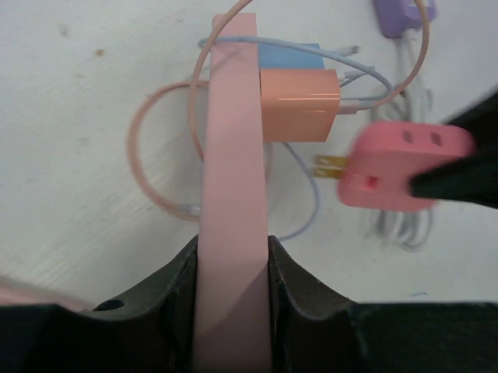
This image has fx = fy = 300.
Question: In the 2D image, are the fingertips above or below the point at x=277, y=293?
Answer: Above

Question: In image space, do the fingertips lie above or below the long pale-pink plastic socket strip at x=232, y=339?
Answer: Above

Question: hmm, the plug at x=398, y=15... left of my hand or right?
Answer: Right

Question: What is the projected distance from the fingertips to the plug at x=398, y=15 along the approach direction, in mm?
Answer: Around 262 millimetres

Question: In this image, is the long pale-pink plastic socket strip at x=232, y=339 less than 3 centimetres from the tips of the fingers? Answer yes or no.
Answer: No

